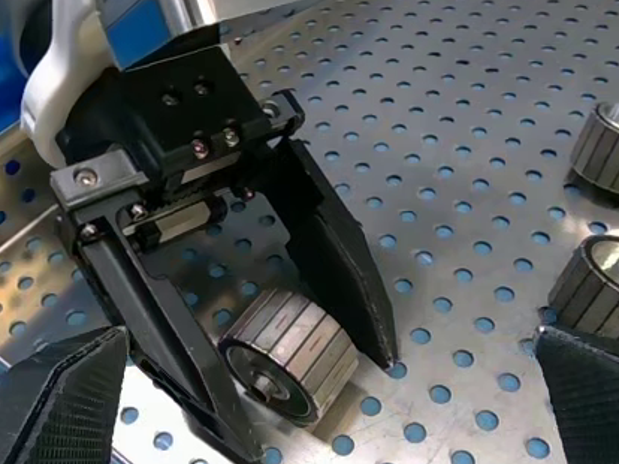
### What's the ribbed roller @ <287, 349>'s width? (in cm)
about 3.3 centimetres

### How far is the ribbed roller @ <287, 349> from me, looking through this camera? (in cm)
about 14.9 centimetres

